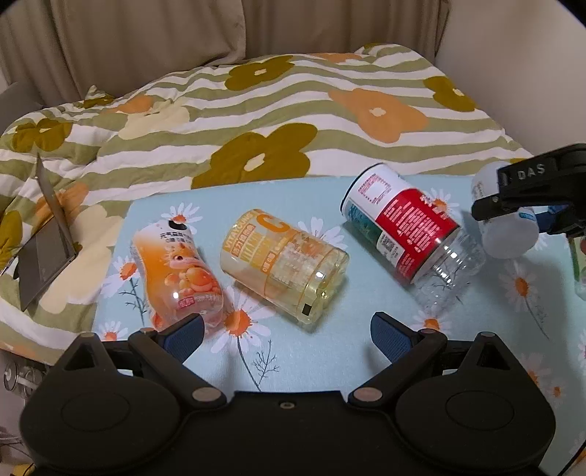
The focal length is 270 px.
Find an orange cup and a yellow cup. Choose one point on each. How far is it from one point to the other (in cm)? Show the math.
Orange cup: at (176, 271), depth ≈ 17.5 cm
Yellow cup: at (286, 264), depth ≈ 17.4 cm
Difference in the image plane ≈ 7.5 cm
Depth difference = 17.5 - 17.4 = 0.1 cm
Straight-line distance = √(difference in the image plane² + depth difference²) = √(7.5² + 0.1²) = 7.5 cm
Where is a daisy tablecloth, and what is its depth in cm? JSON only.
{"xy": [330, 352], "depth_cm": 19.4}
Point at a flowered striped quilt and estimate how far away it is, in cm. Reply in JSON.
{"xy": [256, 110], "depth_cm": 66.7}
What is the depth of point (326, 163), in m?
0.50
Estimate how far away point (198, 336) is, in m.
0.13
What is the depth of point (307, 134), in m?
0.55
